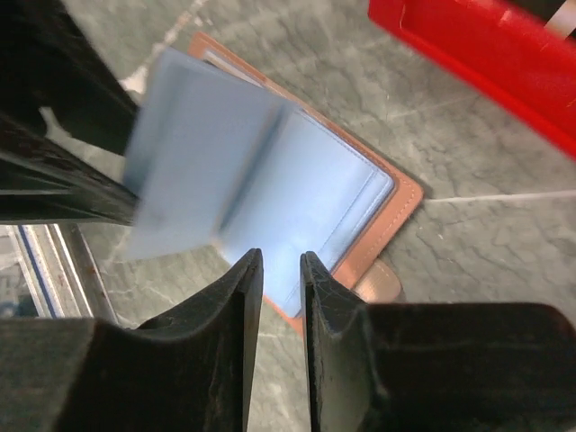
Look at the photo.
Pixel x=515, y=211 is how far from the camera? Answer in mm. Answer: 144 mm
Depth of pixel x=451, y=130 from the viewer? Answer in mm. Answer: 152 mm
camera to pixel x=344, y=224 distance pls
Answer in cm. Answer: 17.6 cm
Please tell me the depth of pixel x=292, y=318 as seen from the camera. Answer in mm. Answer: 198 mm
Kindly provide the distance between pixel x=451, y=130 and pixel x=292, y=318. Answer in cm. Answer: 12.6 cm
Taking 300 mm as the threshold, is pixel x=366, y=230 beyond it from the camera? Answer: no
